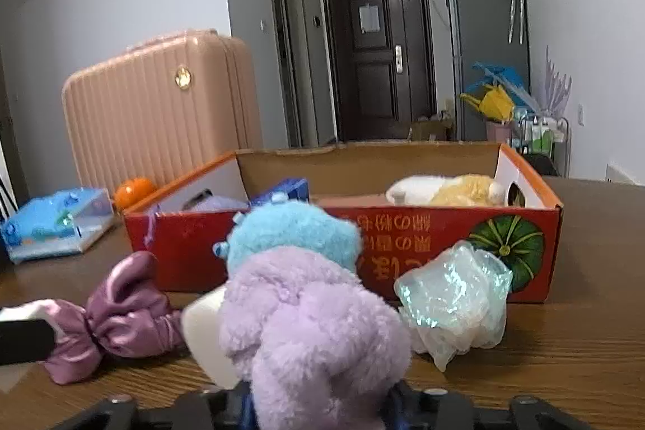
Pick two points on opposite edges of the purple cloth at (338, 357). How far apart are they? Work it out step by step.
Actual size ≈ 4.2 cm
Opposite edges: (250, 382), (409, 338)
Size in pixels = √((409 − 250)² + (382 − 338)²) = 165 px
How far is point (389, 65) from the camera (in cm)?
418.9
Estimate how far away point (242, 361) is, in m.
0.116
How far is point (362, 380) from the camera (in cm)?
10.2
